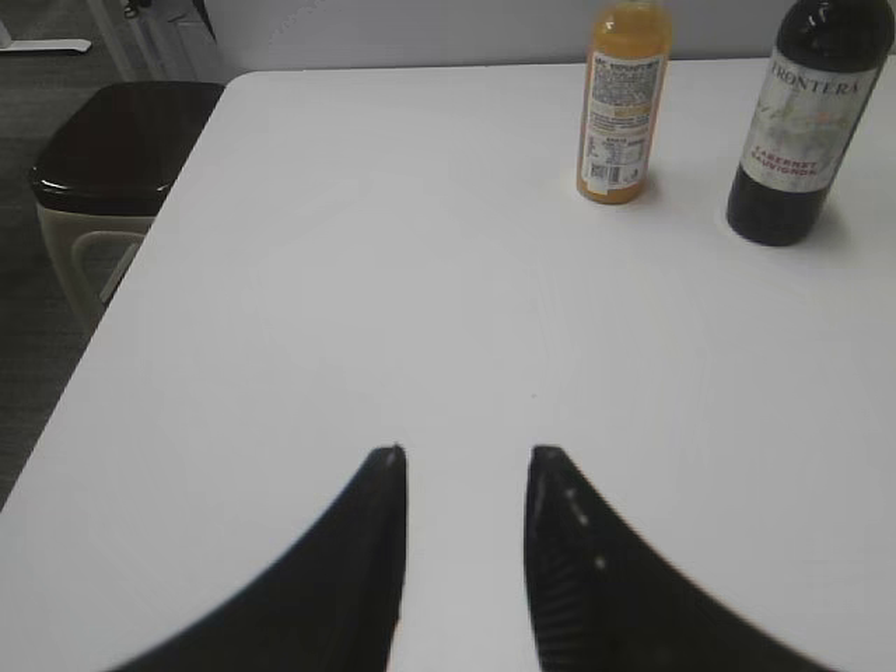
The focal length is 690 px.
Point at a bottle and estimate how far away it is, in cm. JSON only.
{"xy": [832, 48], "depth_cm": 34.5}
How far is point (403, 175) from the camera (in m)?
0.497
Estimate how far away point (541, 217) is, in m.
0.459
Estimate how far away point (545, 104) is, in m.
0.552
